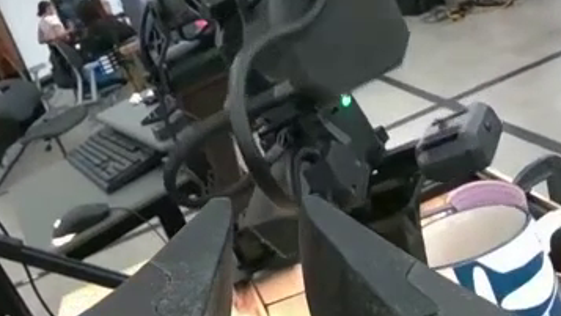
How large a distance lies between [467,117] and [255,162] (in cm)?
12.8

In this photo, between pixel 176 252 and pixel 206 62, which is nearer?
pixel 176 252

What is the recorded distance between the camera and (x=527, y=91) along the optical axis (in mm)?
2884

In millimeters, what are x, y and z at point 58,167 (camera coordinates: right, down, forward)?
(-639, 28, 1404)

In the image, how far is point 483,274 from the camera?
29.9cm

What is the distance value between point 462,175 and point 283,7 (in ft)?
0.442

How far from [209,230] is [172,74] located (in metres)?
0.482

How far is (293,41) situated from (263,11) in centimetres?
4.1

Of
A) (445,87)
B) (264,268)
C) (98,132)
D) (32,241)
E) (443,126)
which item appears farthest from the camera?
(445,87)

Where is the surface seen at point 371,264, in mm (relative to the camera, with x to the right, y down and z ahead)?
(13, 16, 78)

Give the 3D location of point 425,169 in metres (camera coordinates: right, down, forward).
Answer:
(0.079, 0.006, 0.293)

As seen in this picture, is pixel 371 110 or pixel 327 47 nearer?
pixel 327 47

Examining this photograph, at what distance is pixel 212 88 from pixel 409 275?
0.506m

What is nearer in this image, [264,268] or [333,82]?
[333,82]

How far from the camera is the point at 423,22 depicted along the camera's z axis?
15.199 ft

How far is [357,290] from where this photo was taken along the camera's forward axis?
80 mm

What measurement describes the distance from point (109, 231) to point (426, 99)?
102.39 inches

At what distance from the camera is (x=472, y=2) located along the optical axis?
4447 millimetres

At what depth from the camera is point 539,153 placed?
2.357 meters

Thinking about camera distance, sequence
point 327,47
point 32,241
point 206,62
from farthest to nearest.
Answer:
point 32,241 > point 206,62 > point 327,47

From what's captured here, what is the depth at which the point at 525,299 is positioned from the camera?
11.51 inches

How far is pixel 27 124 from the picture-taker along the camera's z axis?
10.924 feet

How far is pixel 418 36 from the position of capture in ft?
14.207
